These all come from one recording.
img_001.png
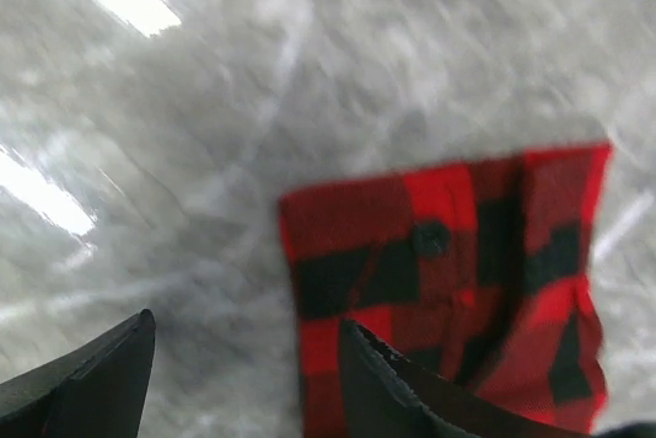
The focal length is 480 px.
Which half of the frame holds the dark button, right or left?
right
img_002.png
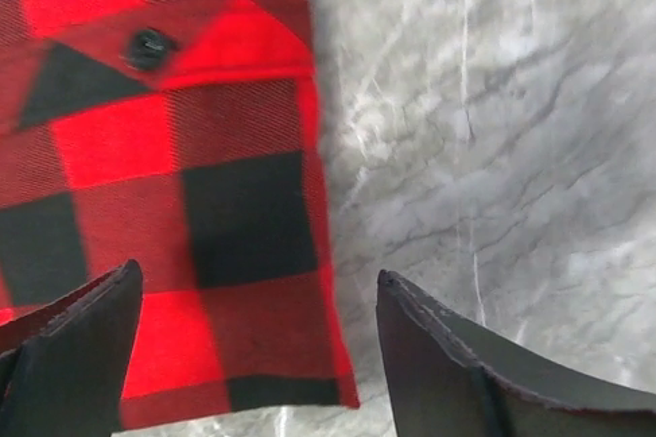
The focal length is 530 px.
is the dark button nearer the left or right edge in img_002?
left
